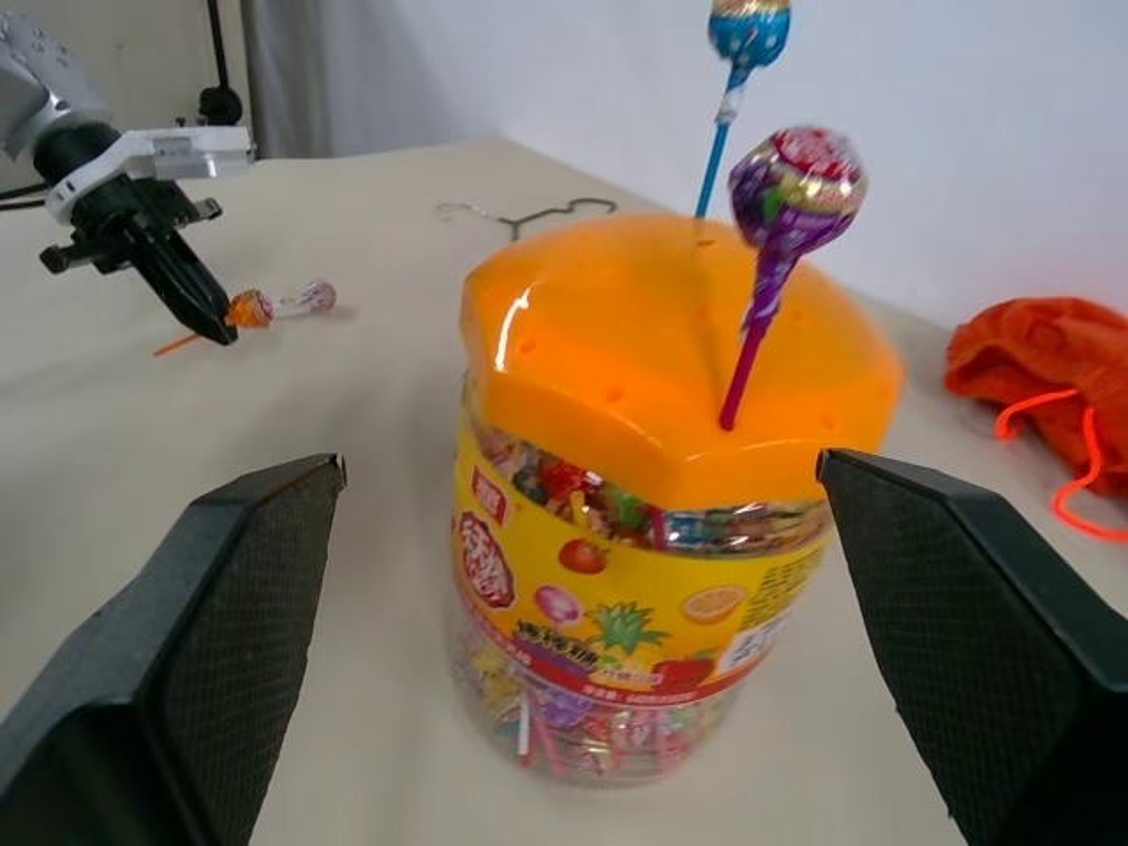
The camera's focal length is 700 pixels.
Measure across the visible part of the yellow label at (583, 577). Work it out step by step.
Physical size ≈ 12.4 cm
Opposite edges: (453, 535), (774, 639)
Apparent size = √((774 - 453)² + (639 - 535)²) = 337 px
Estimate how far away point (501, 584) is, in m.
0.241
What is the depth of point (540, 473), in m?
0.211
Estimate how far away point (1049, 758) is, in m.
0.058
